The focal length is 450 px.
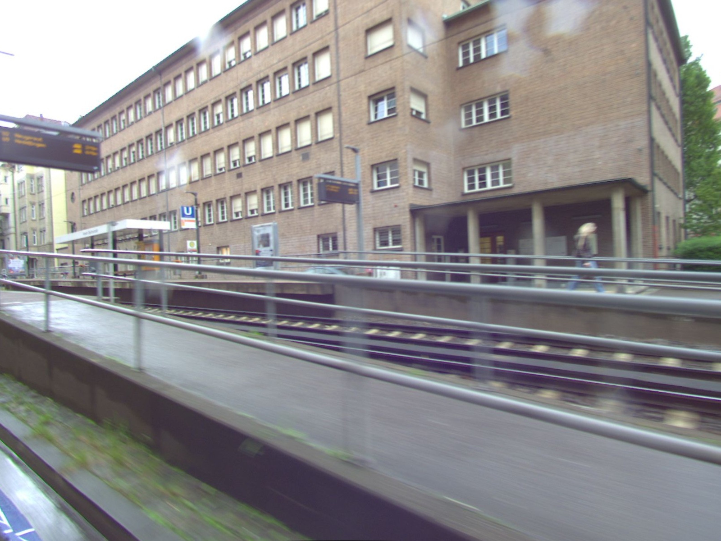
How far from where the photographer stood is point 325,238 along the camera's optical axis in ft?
83.1

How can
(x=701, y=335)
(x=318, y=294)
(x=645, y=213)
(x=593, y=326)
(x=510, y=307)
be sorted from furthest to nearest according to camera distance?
(x=645, y=213) → (x=318, y=294) → (x=510, y=307) → (x=593, y=326) → (x=701, y=335)

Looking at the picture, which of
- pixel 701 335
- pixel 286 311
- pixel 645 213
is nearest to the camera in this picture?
pixel 701 335

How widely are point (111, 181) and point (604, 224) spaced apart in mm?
41835

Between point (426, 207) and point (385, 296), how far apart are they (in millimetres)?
11451

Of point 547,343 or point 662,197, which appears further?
point 662,197

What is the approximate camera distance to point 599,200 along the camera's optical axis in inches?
802

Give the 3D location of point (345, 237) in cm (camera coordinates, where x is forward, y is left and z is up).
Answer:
(2397, 82, 170)

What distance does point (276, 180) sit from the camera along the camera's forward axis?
27356mm

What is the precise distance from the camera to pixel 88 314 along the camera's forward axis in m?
6.64

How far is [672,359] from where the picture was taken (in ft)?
23.5

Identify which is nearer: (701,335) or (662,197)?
(701,335)

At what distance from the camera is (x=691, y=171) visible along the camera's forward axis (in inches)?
1403

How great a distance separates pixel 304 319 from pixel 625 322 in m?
7.67

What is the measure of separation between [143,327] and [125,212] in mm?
40615

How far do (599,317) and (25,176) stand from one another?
69976 mm

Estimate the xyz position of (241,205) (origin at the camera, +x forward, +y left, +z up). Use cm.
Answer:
(2962, 790, 417)

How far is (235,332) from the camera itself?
10.7 metres

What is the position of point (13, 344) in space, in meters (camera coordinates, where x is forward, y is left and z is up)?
(5.48, 4.35, -0.90)

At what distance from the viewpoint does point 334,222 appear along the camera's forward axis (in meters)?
24.4

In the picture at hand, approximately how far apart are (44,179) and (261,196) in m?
43.6

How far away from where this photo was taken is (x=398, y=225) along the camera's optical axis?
71.6ft

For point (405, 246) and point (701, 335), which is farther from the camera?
point (405, 246)
